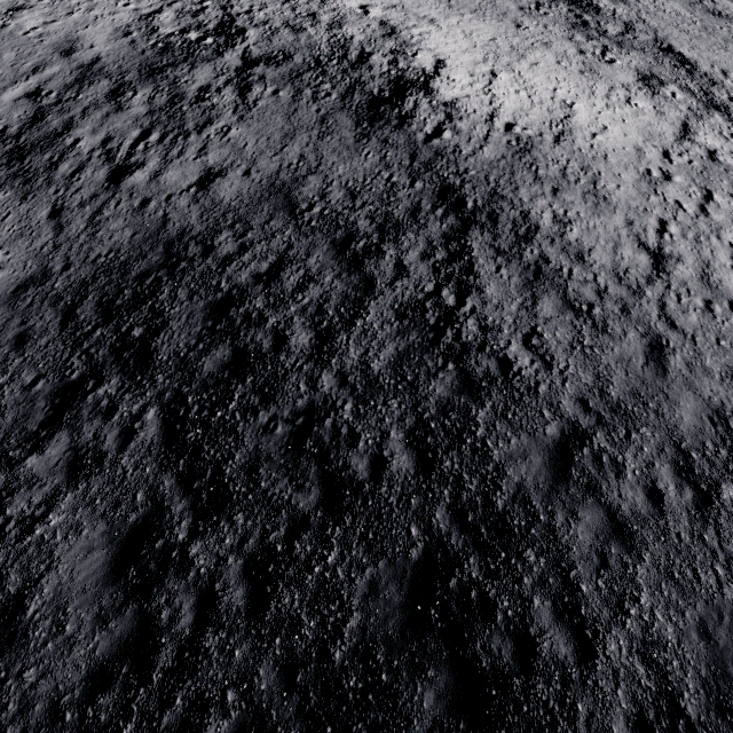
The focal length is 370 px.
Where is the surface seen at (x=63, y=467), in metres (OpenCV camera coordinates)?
(-6.76, 2.26, 8.18)

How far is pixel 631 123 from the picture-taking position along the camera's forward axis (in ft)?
56.5

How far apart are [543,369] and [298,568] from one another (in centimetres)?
732

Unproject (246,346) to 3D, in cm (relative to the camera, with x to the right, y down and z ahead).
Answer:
(-312, -52, 956)

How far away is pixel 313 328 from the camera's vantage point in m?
9.84

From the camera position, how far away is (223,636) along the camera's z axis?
21.9 ft

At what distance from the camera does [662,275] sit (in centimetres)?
1126

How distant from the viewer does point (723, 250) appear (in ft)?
40.2

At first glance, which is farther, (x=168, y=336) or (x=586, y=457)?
(x=168, y=336)

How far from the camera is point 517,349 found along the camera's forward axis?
377 inches

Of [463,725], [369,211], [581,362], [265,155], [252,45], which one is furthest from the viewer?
[252,45]

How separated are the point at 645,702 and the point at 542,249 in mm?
10811

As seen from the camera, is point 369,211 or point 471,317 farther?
point 369,211

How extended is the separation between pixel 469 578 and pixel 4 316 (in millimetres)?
13331

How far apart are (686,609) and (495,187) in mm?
12626

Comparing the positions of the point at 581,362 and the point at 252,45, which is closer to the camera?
the point at 581,362

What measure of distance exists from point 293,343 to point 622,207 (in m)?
12.6

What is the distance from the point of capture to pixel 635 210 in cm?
1302

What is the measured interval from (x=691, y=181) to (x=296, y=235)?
1591 cm

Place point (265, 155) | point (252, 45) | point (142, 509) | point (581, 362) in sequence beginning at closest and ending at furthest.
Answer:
point (142, 509)
point (581, 362)
point (265, 155)
point (252, 45)

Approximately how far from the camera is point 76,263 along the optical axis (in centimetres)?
1081

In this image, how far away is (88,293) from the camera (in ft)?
33.9

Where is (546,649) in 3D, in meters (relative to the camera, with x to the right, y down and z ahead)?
(3.17, 4.98, 6.44)
